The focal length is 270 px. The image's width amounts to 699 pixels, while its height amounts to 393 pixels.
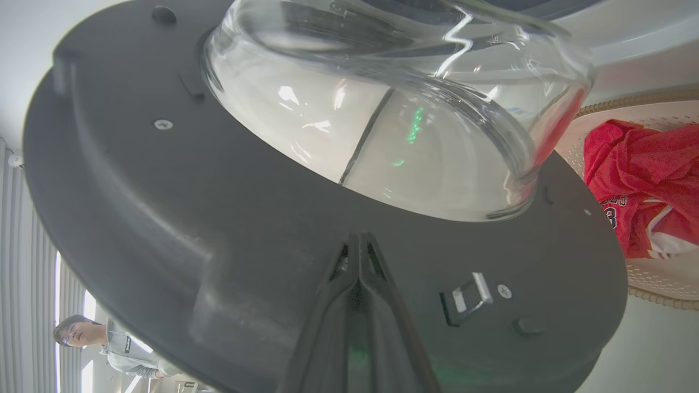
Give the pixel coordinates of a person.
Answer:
[118, 349]

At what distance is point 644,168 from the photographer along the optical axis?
313 mm

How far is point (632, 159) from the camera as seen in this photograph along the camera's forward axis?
0.320 metres

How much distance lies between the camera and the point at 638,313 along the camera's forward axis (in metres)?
0.371

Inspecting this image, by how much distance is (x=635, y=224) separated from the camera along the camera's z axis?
12.84 inches

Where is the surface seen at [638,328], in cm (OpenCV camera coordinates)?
(42.5, 19.4, 36.7)

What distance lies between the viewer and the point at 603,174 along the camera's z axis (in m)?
0.359

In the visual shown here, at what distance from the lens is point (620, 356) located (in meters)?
0.381

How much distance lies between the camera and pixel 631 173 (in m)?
0.325

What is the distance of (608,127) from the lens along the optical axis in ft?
1.208
